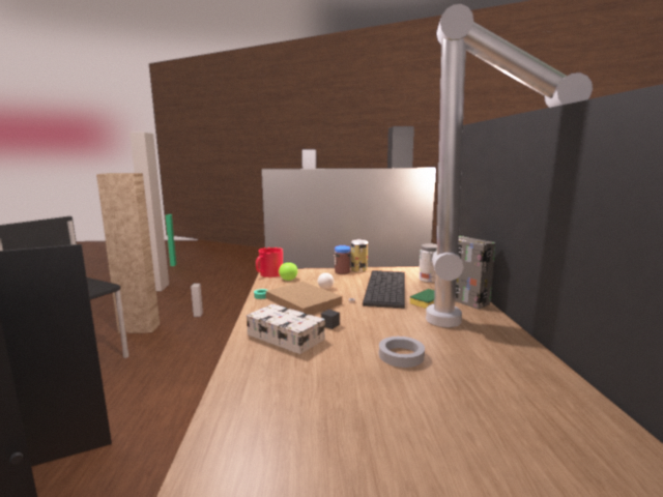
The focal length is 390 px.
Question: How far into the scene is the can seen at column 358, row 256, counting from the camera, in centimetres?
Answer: 155.1

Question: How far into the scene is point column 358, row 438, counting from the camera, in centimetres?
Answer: 65.0

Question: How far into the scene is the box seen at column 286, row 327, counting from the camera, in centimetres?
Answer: 94.1

